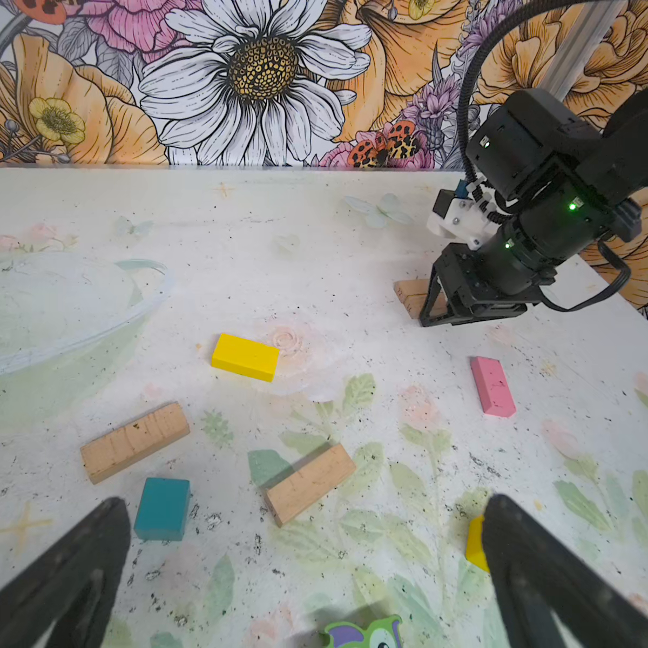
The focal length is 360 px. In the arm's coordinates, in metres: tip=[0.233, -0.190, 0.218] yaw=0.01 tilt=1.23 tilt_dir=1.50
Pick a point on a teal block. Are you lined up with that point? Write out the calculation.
Teal block: pixel (162, 508)
Where the gripper would land if lowered straight down: (240, 621)
Error right in the picture ≈ -0.060 m
Error up in the picture ≈ 0.053 m
Picture right, in the arm's axes = (cos(yaw), sin(yaw)) = (cos(0.01), sin(0.01)) = (1.000, 0.010)
Picture up, in the arm's axes = (-sin(yaw), cos(yaw)) = (-0.010, 1.000)
Move = error right * picture right + error up * picture up = -0.060 * (1.000, 0.010) + 0.053 * (-0.010, 1.000) = (-0.061, 0.052) m
Target = tip + move = (0.233, -0.190) + (-0.061, 0.052) = (0.172, -0.138) m
Distance to move = sqrt((-0.061)^2 + 0.052^2) = 0.080 m
Lined up (within 0.02 m)? 0.080 >= 0.02, so no
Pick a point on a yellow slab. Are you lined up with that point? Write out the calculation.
Yellow slab: pixel (244, 357)
Where the gripper would land if lowered straight down: (240, 621)
Error right in the picture ≈ -0.019 m
Error up in the picture ≈ 0.185 m
Picture right, in the arm's axes = (cos(yaw), sin(yaw)) = (cos(0.01), sin(0.01)) = (1.000, 0.010)
Picture up, in the arm's axes = (-sin(yaw), cos(yaw)) = (-0.010, 1.000)
Move = error right * picture right + error up * picture up = -0.019 * (1.000, 0.010) + 0.185 * (-0.010, 1.000) = (-0.021, 0.185) m
Target = tip + move = (0.233, -0.190) + (-0.021, 0.185) = (0.212, -0.005) m
Distance to move = sqrt((-0.021)^2 + 0.185^2) = 0.186 m
Lined up (within 0.02 m)? 0.186 >= 0.02, so no
